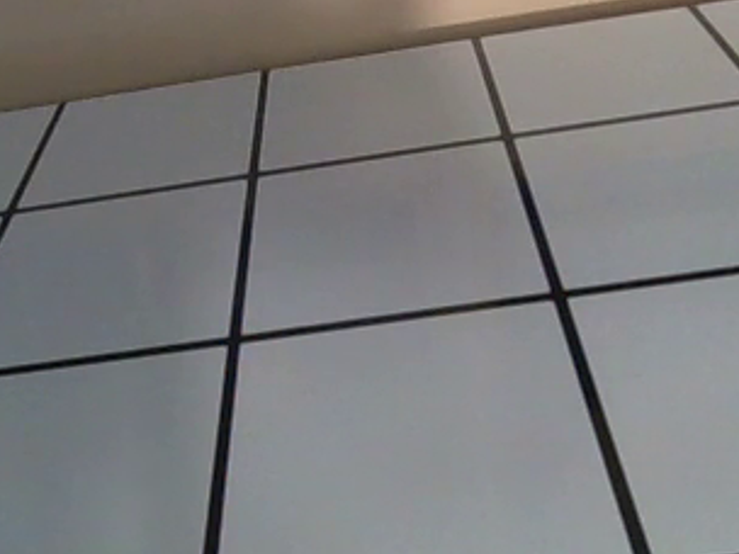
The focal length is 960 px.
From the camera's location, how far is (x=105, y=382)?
28.9cm

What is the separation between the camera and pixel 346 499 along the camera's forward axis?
240 mm

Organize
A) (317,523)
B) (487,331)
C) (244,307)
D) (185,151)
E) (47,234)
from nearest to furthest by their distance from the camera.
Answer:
1. (317,523)
2. (487,331)
3. (244,307)
4. (47,234)
5. (185,151)

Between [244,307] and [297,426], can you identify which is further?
[244,307]

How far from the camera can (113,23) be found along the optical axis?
47.9 centimetres

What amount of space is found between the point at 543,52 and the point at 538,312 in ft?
0.59

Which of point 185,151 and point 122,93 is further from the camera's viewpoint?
point 122,93

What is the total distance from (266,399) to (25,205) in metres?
0.17

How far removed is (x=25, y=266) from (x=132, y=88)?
6.87 inches

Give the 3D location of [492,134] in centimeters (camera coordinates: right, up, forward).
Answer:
(4.8, 5.5, 37.5)

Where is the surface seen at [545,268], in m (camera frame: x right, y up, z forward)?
(0.055, 0.003, 0.303)

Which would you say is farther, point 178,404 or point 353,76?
point 353,76

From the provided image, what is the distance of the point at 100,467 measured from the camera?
26.1cm

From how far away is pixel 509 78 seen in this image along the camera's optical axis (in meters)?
0.41

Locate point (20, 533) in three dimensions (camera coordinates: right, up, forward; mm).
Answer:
(-90, -66, 246)

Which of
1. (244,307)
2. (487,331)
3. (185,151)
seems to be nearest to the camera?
(487,331)

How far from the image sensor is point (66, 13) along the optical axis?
1.559 ft

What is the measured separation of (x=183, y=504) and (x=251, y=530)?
0.02m

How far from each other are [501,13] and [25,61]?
244mm

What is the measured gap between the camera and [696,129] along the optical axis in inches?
14.02

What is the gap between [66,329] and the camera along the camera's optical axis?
314 mm

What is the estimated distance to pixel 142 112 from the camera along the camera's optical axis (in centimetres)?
43.8

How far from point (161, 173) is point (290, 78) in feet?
0.29
